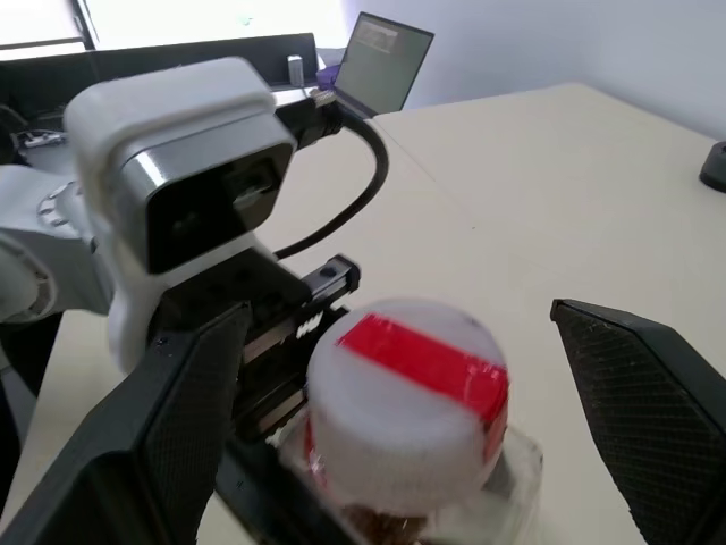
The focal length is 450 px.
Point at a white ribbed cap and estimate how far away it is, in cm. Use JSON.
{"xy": [399, 447], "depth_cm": 8.2}
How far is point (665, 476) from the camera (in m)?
0.066
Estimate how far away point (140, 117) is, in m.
0.095
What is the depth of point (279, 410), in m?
0.138
